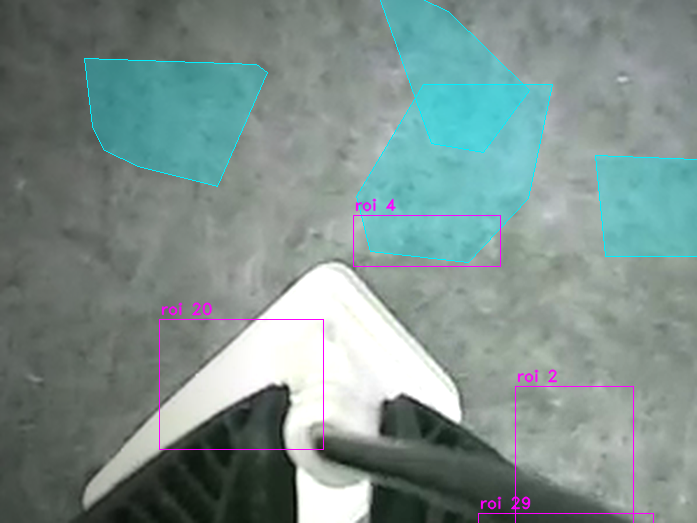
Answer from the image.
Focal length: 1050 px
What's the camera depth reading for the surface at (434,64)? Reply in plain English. In camera coordinates, the surface at (434,64) has a depth of 0.148m.
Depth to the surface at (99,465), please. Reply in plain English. In camera coordinates, the surface at (99,465) has a depth of 0.157m.
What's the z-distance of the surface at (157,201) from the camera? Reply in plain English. In camera coordinates, the surface at (157,201) has a depth of 0.152m.
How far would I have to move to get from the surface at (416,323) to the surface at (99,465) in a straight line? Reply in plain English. As the crow flies, the surface at (416,323) to the surface at (99,465) is 0.051m.
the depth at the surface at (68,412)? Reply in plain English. The range from the camera to the surface at (68,412) is 0.157m.
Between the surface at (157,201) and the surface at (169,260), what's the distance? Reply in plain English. distance from the surface at (157,201) to the surface at (169,260) is roughly 0.009m
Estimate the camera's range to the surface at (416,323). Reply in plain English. The surface at (416,323) has a depth from the camera of 0.152m.
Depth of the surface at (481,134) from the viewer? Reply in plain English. The surface at (481,134) is at a depth of 0.148m.
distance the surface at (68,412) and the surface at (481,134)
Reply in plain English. The vector from the surface at (68,412) to the surface at (481,134) has a length of 0.072m.
